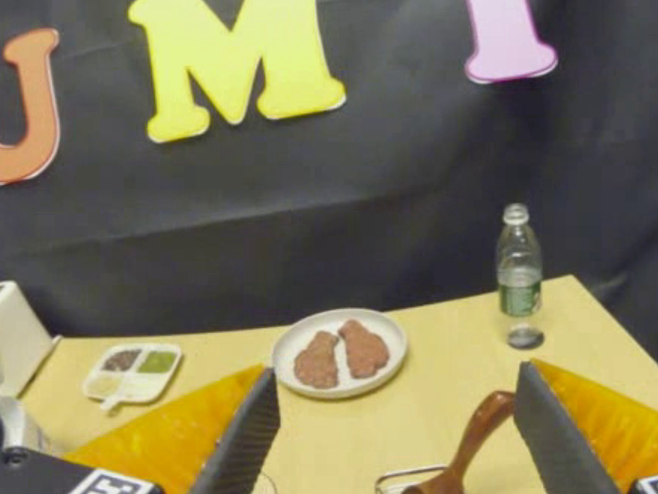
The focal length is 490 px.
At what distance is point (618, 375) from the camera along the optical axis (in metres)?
0.509

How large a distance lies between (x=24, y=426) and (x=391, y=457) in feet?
1.337

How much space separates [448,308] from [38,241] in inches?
30.71

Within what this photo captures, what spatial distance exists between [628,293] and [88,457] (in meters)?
1.089

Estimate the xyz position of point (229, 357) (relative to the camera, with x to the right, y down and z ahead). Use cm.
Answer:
(-16.0, 20.1, 73.5)

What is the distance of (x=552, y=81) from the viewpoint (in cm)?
74.4

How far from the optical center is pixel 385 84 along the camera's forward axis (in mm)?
757

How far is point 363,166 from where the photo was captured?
80.0 centimetres

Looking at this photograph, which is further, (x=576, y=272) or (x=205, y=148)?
(x=576, y=272)

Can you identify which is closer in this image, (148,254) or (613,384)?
(613,384)

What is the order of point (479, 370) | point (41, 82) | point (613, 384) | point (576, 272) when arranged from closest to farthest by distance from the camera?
point (613, 384) → point (479, 370) → point (41, 82) → point (576, 272)

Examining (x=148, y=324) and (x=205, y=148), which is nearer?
(x=205, y=148)

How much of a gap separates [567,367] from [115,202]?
79.0 cm

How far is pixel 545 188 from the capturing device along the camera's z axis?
2.691 ft

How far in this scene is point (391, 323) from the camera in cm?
70.7

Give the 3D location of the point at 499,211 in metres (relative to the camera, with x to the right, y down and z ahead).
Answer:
(0.308, -0.070, 0.830)

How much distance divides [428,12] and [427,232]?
43.9 cm

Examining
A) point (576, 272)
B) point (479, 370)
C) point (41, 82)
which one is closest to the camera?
point (479, 370)

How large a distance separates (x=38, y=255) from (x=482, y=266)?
0.874 m

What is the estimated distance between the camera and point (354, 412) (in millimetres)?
578

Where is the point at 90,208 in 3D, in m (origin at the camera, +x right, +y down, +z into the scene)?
(-0.448, -0.067, 0.815)

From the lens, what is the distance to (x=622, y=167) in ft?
2.619

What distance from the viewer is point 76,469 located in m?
0.079
